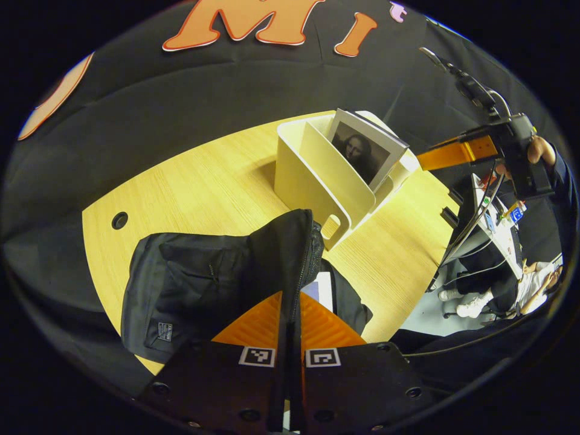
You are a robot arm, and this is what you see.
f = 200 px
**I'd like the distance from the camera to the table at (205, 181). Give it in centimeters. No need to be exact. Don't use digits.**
Forty-eight centimetres

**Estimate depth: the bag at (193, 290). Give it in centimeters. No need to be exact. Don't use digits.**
Twenty-eight centimetres

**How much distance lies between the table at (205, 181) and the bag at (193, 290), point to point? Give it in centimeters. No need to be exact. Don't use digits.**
Thirty-three centimetres

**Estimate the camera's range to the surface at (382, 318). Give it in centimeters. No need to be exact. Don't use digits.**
Thirty-three centimetres

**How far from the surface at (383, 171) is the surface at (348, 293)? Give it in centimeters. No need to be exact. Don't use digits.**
Twenty-seven centimetres

